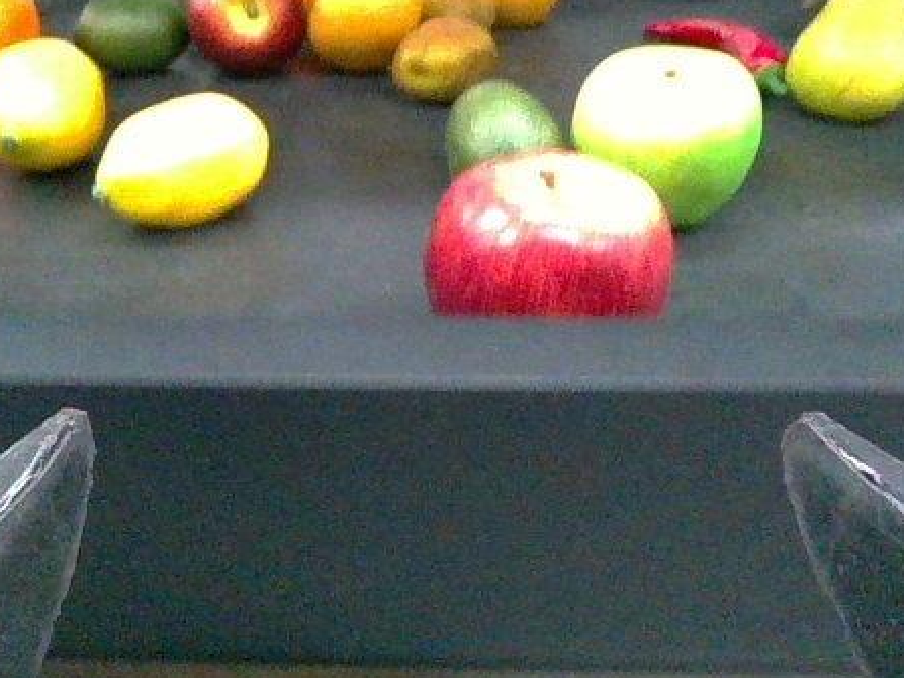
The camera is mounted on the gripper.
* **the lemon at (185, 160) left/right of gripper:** left
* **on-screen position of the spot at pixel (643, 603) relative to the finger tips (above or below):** below
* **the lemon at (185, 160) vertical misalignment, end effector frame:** 75 millimeters down
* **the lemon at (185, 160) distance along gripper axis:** 265 millimeters
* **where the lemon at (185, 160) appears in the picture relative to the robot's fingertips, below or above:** above
